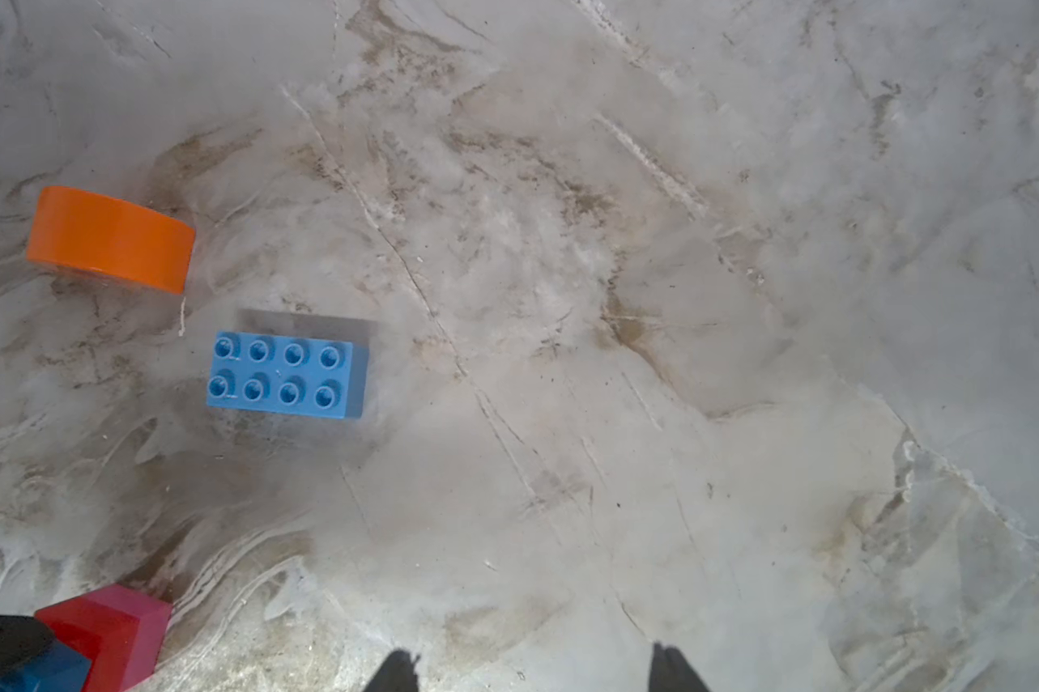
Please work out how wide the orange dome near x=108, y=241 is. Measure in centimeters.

roughly 3.2 cm

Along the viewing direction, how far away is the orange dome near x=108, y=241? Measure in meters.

roughly 0.239 m

